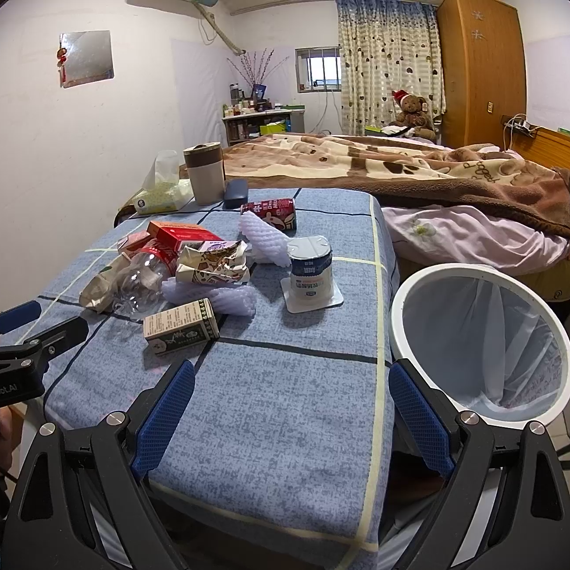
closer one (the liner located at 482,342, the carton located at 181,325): the carton
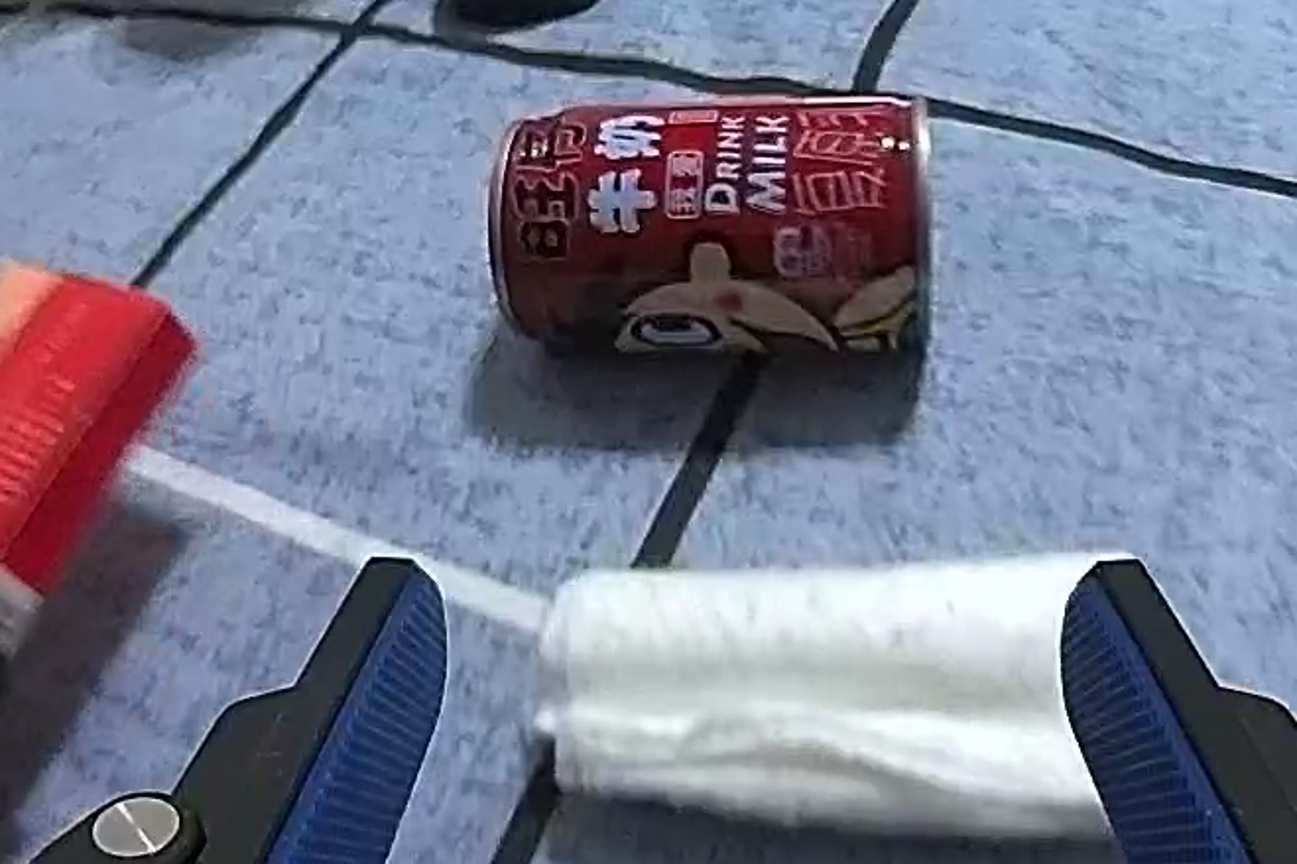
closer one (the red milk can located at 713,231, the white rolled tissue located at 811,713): the white rolled tissue
